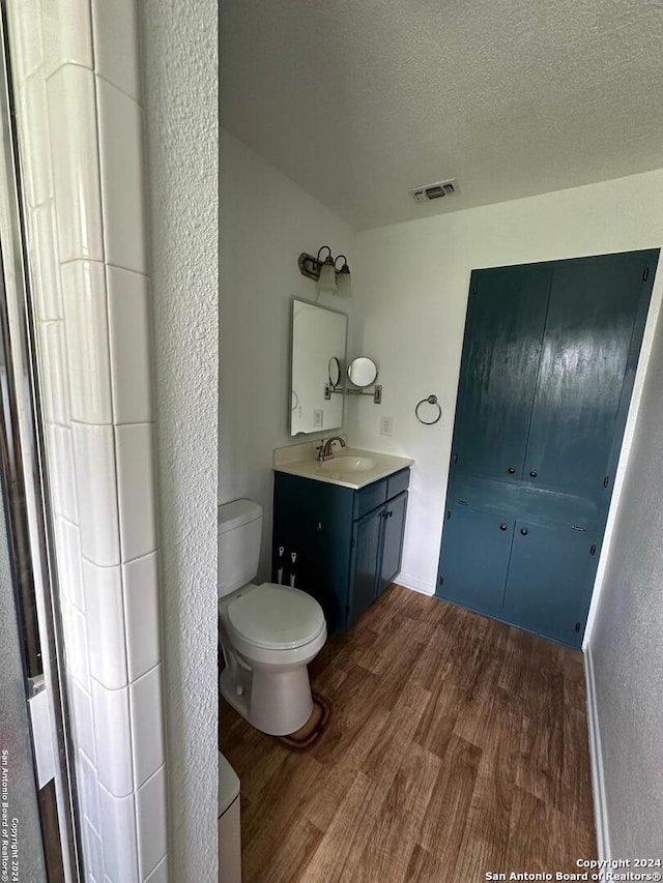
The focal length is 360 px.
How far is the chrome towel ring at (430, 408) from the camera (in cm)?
226.6
